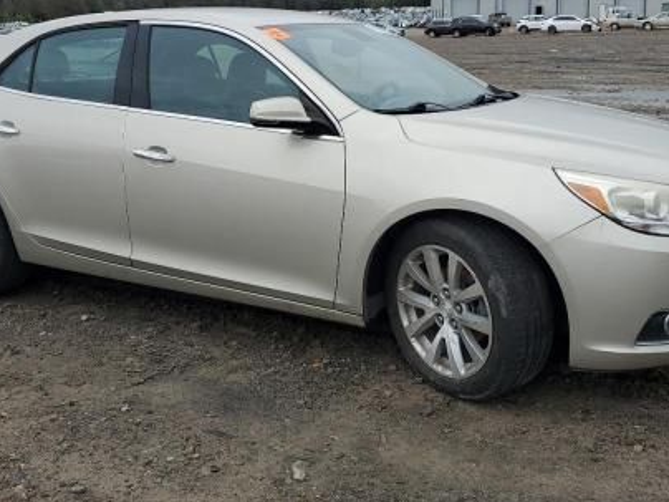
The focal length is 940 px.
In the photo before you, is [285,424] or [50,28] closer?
[285,424]

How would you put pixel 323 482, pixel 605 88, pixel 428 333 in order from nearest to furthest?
pixel 323 482
pixel 428 333
pixel 605 88

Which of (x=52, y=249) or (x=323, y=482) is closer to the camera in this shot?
(x=323, y=482)

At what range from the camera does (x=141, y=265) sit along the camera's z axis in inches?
188

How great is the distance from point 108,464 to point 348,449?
92 cm

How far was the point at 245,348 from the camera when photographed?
4708 mm

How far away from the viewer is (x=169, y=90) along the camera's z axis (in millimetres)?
4710

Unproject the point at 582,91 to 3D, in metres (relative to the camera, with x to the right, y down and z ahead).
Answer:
(4.73, -3.04, 17.98)

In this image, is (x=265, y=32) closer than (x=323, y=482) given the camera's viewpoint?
No

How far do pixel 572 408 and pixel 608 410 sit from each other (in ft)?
0.48

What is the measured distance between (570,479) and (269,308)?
1799mm

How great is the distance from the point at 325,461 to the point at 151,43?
2.43 meters

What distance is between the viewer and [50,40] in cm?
528

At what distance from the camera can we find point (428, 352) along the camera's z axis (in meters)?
4.10

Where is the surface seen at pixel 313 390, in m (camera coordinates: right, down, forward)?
(-0.09, 0.62, 4.23)

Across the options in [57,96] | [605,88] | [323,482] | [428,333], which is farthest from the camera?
[605,88]

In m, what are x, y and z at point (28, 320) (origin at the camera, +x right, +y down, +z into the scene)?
(-1.68, 0.38, 5.20)

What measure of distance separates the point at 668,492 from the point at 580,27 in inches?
2711

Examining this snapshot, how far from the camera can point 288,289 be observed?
4.33 meters

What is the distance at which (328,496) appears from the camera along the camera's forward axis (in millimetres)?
3367

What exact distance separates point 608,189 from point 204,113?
1962 mm

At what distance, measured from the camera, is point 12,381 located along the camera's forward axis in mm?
4405

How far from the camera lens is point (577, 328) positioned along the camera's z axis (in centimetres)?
371
